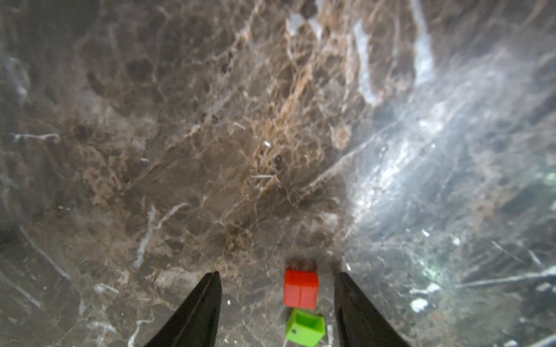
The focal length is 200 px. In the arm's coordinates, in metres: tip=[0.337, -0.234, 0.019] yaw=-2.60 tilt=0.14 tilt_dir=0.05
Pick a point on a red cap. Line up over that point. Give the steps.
Red cap: at (301, 288)
Spot straight below the gripper: (277, 269)
Error right in the image ≈ 0.013 m
Error up in the image ≈ -0.002 m
Image right, in the arm's axes = (cos(yaw), sin(yaw)) = (cos(-2.60), sin(-2.60)) = (-0.857, -0.516)
Image up, in the arm's axes = (-sin(yaw), cos(yaw)) = (0.516, -0.857)
Move = error right × image right + error up × image up = 0.013 × (-0.857, -0.516) + (-0.002) × (0.516, -0.857) = (-0.012, -0.005) m
Goal = tip + move = (0.337, -0.234) + (-0.012, -0.005) = (0.325, -0.239) m
Length of the move = √((-0.012)² + (-0.005)²) = 0.013 m
Lined up before moving (within 0.02 m)? 0.013 < 0.02, so yes
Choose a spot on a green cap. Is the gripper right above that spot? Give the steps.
Green cap: at (305, 327)
Spot straight below the gripper: (277, 269)
Error right in the image ≈ 0.016 m
Error up in the image ≈ -0.032 m
Image right, in the arm's axes = (cos(yaw), sin(yaw)) = (cos(-2.60), sin(-2.60)) = (-0.857, -0.516)
Image up, in the arm's axes = (-sin(yaw), cos(yaw)) = (0.516, -0.857)
Move = error right × image right + error up × image up = 0.016 × (-0.857, -0.516) + (-0.032) × (0.516, -0.857) = (-0.030, 0.019) m
Goal = tip + move = (0.337, -0.234) + (-0.030, 0.019) = (0.307, -0.215) m
Length of the move = √((-0.030)² + 0.019²) = 0.036 m
Lined up (within 0.02 m)? 0.036 ≥ 0.02, so no
